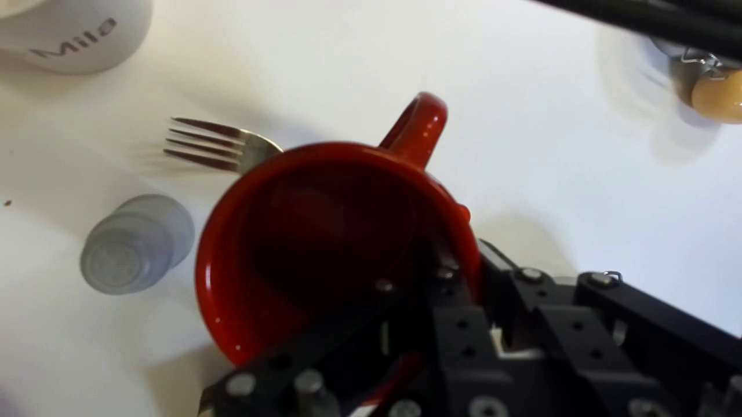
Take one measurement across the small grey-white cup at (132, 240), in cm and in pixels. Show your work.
Physical size: about 3.7 cm
Endpoints: (111, 213), (161, 277)
Size in pixels = sqrt((161 - 111)^2 + (277 - 213)^2) = 81 px
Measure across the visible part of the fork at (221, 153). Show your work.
Physical size: about 2.6 cm
Endpoints: (218, 168), (228, 126)
Size in pixels = sqrt((228 - 218)^2 + (168 - 126)^2) = 43 px
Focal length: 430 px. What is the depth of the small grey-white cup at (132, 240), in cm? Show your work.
Depth = focal length * physical size / size in pixels = 430 * 3.7 / 81 = 19.6 cm
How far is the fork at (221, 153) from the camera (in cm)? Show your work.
Depth = focal length * physical size / size in pixels = 430 * 2.6 / 43 = 26.0 cm
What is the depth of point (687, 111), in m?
0.349
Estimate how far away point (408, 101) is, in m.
0.282
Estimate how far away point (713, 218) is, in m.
0.372
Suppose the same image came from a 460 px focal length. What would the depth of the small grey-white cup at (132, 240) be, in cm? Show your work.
Depth = focal length * physical size / size in pixels = 460 * 3.7 / 81 = 21.0 cm
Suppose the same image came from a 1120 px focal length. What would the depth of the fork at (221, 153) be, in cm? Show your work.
Depth = focal length * physical size / size in pixels = 1120 * 2.6 / 43 = 67.7 cm
